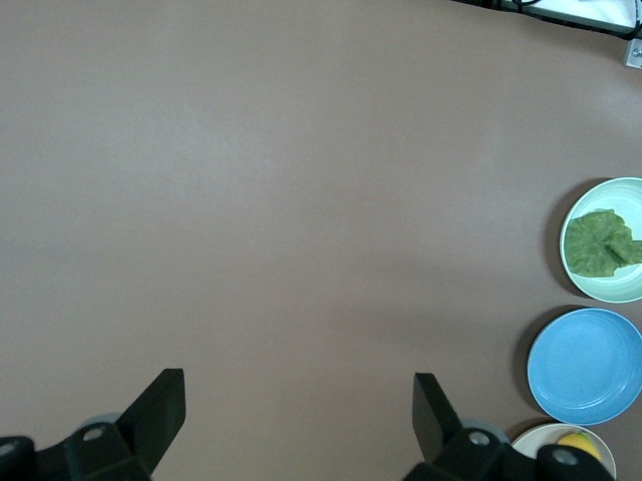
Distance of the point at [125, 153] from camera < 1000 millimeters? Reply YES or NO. YES
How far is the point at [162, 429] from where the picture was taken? The point at [162, 429] sits about 13.0 centimeters away.
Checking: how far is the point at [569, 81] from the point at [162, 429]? Estimated: 71.5 centimeters.
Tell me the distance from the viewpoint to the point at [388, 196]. 61.0 centimeters from the camera.
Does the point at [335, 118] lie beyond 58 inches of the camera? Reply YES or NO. NO
